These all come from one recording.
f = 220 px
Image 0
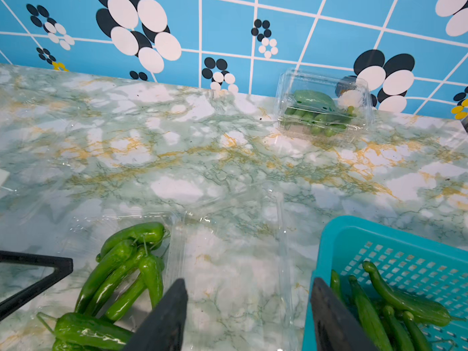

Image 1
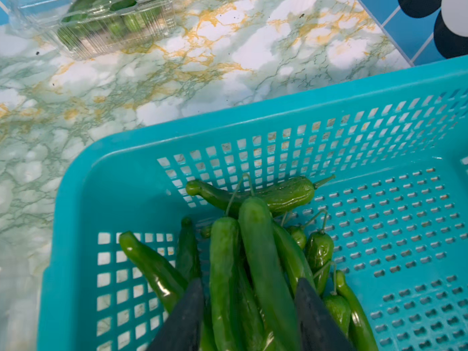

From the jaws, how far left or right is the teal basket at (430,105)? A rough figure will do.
Right: 13 centimetres.
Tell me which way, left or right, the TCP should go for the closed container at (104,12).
Left.
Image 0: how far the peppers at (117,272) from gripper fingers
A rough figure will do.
About 21 centimetres.
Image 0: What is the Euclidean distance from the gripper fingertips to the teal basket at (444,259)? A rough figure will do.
About 21 centimetres.
